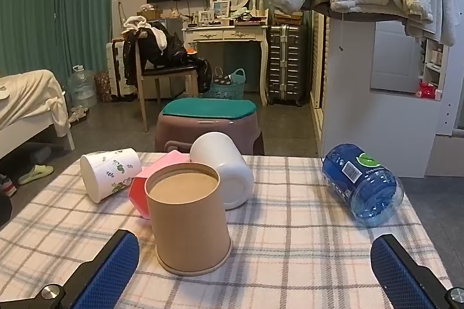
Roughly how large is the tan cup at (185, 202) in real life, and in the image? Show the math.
True size: about 11.5 cm
Edge pixels: (178, 163), (199, 274)
Size in the image = sqrt((199 - 178)^2 + (274 - 163)^2) = 113 px
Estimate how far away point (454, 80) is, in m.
1.109
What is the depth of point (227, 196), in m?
0.338
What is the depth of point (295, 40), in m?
2.170
